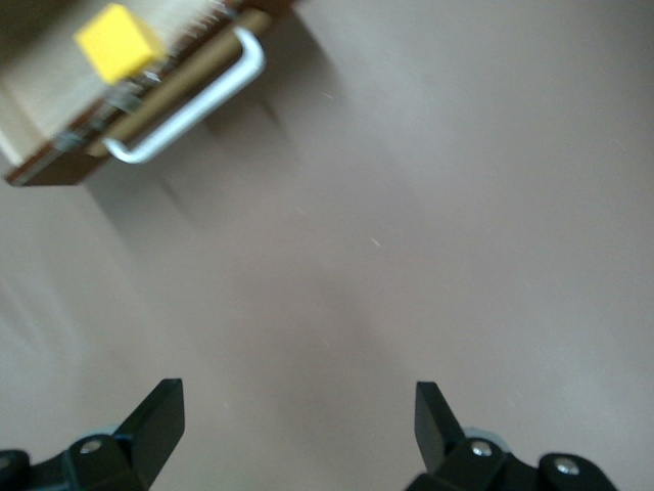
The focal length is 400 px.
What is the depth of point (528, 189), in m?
0.47
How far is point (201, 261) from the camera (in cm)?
52.9
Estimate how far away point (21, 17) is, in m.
0.38
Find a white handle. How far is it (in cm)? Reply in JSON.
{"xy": [250, 63], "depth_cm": 33.2}
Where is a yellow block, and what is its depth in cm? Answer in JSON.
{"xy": [117, 41], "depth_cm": 33.4}
